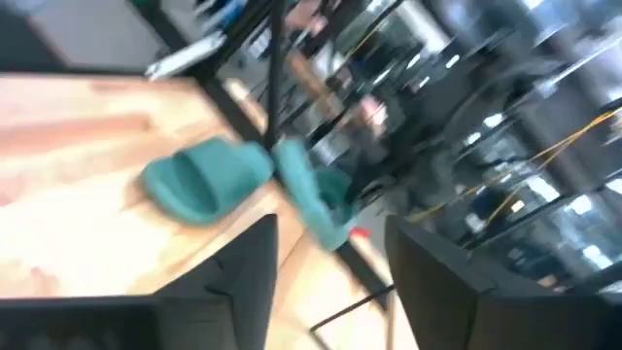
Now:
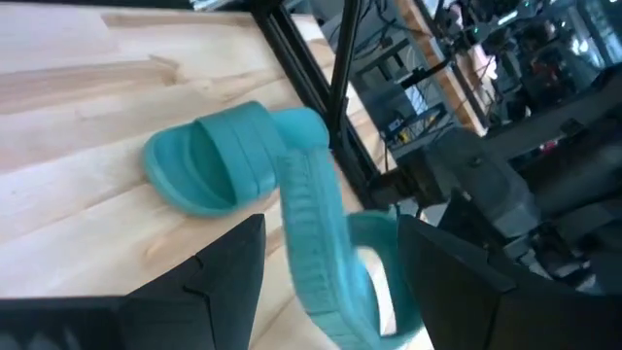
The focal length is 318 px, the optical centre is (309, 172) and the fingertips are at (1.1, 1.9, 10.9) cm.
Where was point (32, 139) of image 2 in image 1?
[58, 169]
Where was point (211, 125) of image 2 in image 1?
[191, 153]
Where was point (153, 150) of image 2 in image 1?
[152, 173]
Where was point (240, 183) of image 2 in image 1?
[221, 194]
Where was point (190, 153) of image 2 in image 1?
[176, 176]
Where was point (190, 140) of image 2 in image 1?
[174, 167]
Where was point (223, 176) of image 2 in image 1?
[204, 191]
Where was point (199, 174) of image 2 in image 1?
[188, 190]
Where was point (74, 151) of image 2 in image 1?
[88, 177]
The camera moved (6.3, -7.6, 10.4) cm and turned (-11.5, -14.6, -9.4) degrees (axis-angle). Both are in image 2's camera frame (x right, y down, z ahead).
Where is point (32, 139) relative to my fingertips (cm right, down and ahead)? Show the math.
In image 1: (58, 169)
Lens distortion: small
Corrected for the turn = (58, 169) rotated by (11.5, 14.6, 9.4) degrees = (172, 79)
Shift in x = 172 - 32 = 140 px
Pixels from centre = 172 - 309 = -137 px
Depth = (focal length * move right - pixels from centre * move ahead) / shift = (318 * 6.3 - (-137) * 10.4) / 140 = (2003.4 - (-1424.8)) / 140 = 3428.2 / 140 = 24.5 cm
Right of the camera ≈ -21.7 cm
Down from the camera ≈ -2.6 cm
Offset = (right, down, depth) - fingertips = (-21.7, -2.6, 24.5) - (1.1, 1.9, 10.9) = (-22.8, -4.5, 13.6) cm
Between the fingers? no
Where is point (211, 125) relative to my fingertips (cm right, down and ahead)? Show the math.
In image 1: (191, 153)
Lens distortion: small
Corrected for the turn = (191, 153) rotated by (11.5, 14.6, 9.4) degrees = (284, 78)
Shift in x = 284 - 211 = 73 px
Pixels from centre = 284 - 309 = -25 px
Depth = (focal length * move right - pixels from centre * move ahead) / shift = (318 * 6.3 - (-25) * 10.4) / 73 = (2003.4 - (-260)) / 73 = 2263.4 / 73 = 31.0 cm
Right of the camera = (x - centre x) * depth / focal length = (211 - 309) * 31.0 / 318 = -9.6 cm
Down from the camera = (y - centre y) * depth / focal length = (125 - 172) * 31.0 / 318 = -4.6 cm
Offset = (right, down, depth) - fingertips = (-9.6, -4.6, 31.0) - (1.1, 1.9, 10.9) = (-10.7, -6.5, 20.1) cm
Between the fingers? no
